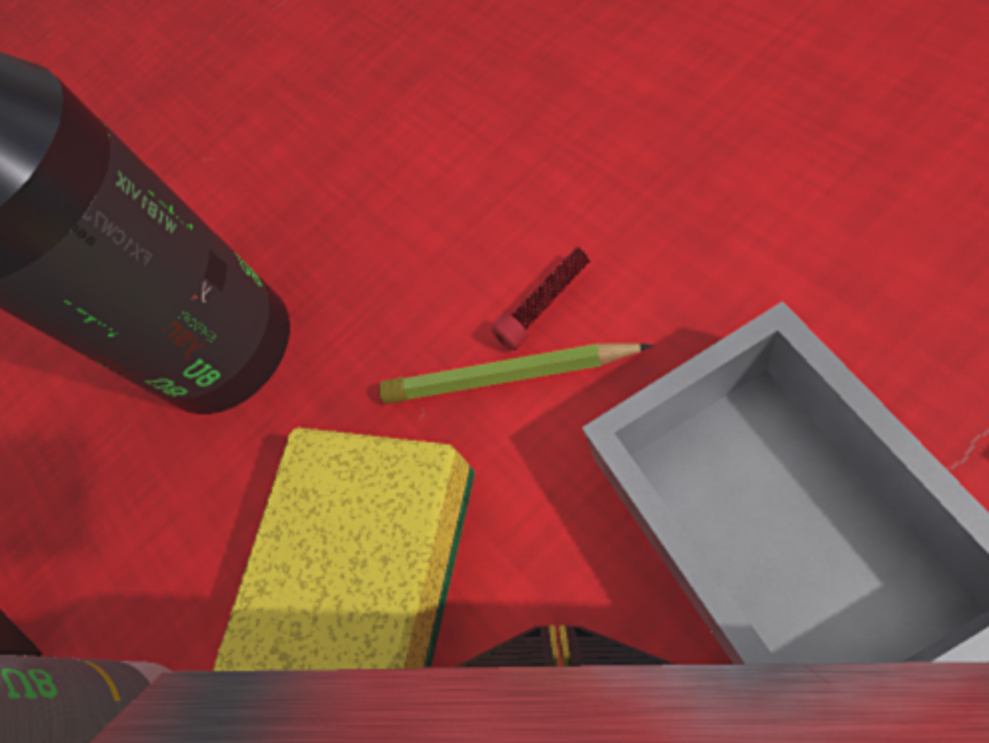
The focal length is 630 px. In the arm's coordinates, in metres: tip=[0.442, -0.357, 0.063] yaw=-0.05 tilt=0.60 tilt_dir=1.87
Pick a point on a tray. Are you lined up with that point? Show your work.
Tray: pixel (815, 513)
Going straight down, the gripper lands at: (570, 640)
Gap right in the picture ≈ 0.075 m
Gap up in the picture ≈ 0.034 m
Picture right, in the arm's axes = (cos(yaw), sin(yaw)) = (cos(-0.05), sin(-0.05)) = (0.999, -0.050)
Picture up, in the arm's axes = (-sin(yaw), cos(yaw)) = (0.050, 0.999)
Move = gap right × picture right + gap up × picture up = 0.075 × (0.999, -0.050) + 0.034 × (0.050, 0.999) = (0.077, 0.030) m
Goal = tip + move = (0.442, -0.357) + (0.077, 0.030) = (0.519, -0.327) m
Distance to move = √(0.077² + 0.030²) = 0.083 m
Lined up (within 0.02 m)? 0.083 ≥ 0.02, so no
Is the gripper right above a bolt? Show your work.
Bolt: pixel (543, 299)
Going straight down, the gripper lands at: (570, 640)
Gap right in the picture ≈ -0.003 m
Gap up in the picture ≈ 0.120 m
Picture right, in the arm's axes = (cos(yaw), sin(yaw)) = (cos(-0.05), sin(-0.05)) = (0.999, -0.050)
Picture up, in the arm's axes = (-sin(yaw), cos(yaw)) = (0.050, 0.999)
Move = gap right × picture right + gap up × picture up = -0.003 × (0.999, -0.050) + 0.120 × (0.050, 0.999) = (0.003, 0.120) m
Goal = tip + move = (0.442, -0.357) + (0.003, 0.120) = (0.445, -0.237) m
Distance to move = √(0.003² + 0.120²) = 0.120 m
Lined up (within 0.02 m)? 0.120 ≥ 0.02, so no
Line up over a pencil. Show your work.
Pencil: pixel (505, 371)
Going straight down, the gripper lands at: (570, 640)
Gap right in the picture ≈ -0.018 m
Gap up in the picture ≈ 0.092 m
Picture right, in the arm's axes = (cos(yaw), sin(yaw)) = (cos(-0.05), sin(-0.05)) = (0.999, -0.050)
Picture up, in the arm's axes = (-sin(yaw), cos(yaw)) = (0.050, 0.999)
Move = gap right × picture right + gap up × picture up = -0.018 × (0.999, -0.050) + 0.092 × (0.050, 0.999) = (-0.013, 0.093) m
Goal = tip + move = (0.442, -0.357) + (-0.013, 0.093) = (0.429, -0.264) m
Distance to move = √((-0.013)² + 0.093²) = 0.094 m
Lined up before the move (within 0.02 m)? 0.094 ≥ 0.02, so no
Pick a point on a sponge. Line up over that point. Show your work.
Sponge: pixel (351, 555)
Going straight down, the gripper lands at: (570, 640)
Gap right in the picture ≈ -0.063 m
Gap up in the picture ≈ 0.026 m
Picture right, in the arm's axes = (cos(yaw), sin(yaw)) = (cos(-0.05), sin(-0.05)) = (0.999, -0.050)
Picture up, in the arm's axes = (-sin(yaw), cos(yaw)) = (0.050, 0.999)
Move = gap right × picture right + gap up × picture up = -0.063 × (0.999, -0.050) + 0.026 × (0.050, 0.999) = (-0.062, 0.029) m
Goal = tip + move = (0.442, -0.357) + (-0.062, 0.029) = (0.380, -0.328) m
Distance to move = √((-0.062)² + 0.029²) = 0.068 m
Lined up before the move (within 0.02 m)? 0.068 ≥ 0.02, so no
